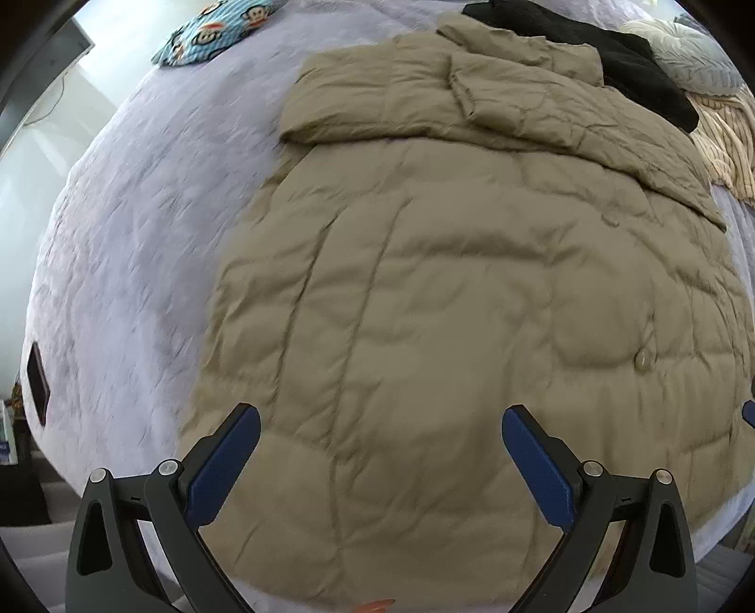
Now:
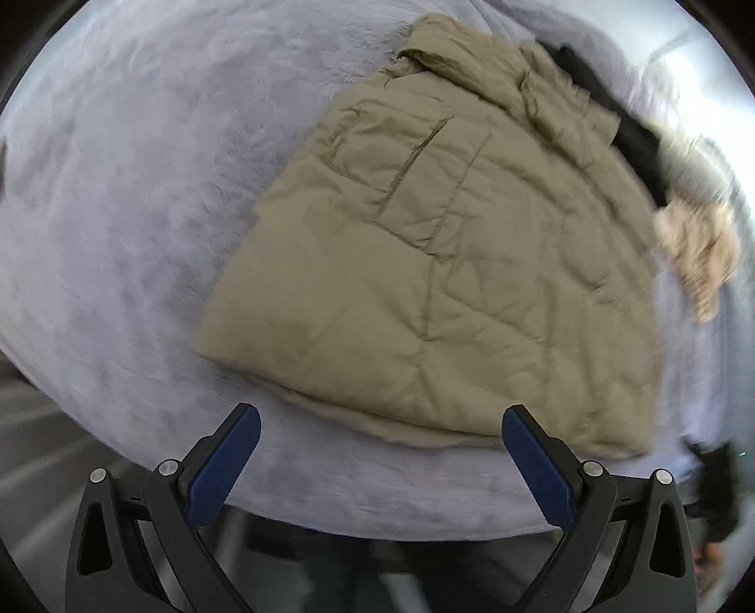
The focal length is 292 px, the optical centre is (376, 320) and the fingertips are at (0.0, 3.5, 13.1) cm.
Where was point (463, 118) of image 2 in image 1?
[360, 198]
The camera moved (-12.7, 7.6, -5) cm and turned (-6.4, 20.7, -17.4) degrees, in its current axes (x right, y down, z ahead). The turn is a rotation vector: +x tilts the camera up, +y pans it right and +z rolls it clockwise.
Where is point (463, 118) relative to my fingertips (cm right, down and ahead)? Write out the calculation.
Match in image 1: (360, 198)
Lens distortion: too large to triangulate
Depth by eye ≈ 21.7 cm
Right of the camera ≈ 8.2 cm
Down from the camera ≈ -19.0 cm
From the fingertips = (right, down, depth) - fingertips = (8.2, -19.0, 21.7) - (0.0, 3.5, 13.1) = (8.2, -22.5, 8.6) cm
Would the fingertips close on that exact spot? no
